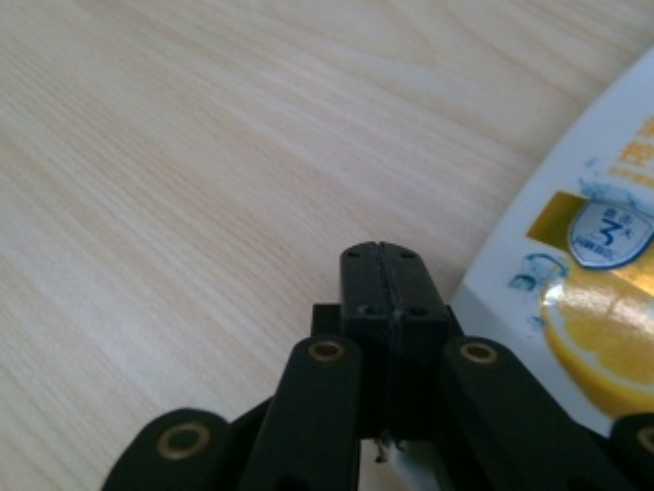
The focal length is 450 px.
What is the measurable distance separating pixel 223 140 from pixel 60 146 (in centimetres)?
5.7

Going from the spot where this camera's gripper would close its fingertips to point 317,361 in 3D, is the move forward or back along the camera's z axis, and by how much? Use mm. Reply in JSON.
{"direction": "back", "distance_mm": 44}

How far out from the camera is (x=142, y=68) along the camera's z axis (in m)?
0.153

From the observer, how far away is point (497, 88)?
0.133 meters

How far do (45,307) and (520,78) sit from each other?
6.27 inches

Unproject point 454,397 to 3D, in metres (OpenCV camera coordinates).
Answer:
(0.019, 0.022, 0.064)

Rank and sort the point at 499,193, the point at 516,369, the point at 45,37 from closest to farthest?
1. the point at 516,369
2. the point at 499,193
3. the point at 45,37

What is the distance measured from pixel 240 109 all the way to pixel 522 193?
0.292 feet

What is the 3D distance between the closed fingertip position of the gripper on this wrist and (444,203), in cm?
3.3

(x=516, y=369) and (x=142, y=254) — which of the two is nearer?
(x=516, y=369)

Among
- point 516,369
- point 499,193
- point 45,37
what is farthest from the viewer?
point 45,37

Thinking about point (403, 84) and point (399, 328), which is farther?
point (403, 84)

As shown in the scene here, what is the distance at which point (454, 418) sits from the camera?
67 mm

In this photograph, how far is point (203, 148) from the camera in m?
0.142

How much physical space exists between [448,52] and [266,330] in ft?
0.333

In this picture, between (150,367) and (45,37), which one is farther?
(45,37)

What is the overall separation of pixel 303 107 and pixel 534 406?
110mm

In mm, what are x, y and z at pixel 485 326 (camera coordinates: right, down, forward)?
(39, 20, 109)

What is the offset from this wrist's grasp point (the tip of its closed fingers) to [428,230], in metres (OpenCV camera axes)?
(0.018, -0.011, 0.013)

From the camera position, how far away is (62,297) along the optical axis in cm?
13.5

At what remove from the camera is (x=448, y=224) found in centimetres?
12.4

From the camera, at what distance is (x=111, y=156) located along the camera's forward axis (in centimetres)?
14.6

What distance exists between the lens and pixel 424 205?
127 mm

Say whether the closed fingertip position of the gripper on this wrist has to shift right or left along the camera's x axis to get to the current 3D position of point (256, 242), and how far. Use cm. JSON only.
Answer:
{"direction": "left", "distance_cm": 3.1}

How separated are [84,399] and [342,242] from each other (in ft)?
0.281

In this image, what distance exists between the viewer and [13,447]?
12.5 centimetres

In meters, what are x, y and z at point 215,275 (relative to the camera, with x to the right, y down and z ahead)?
(-0.032, 0.009, 0.130)
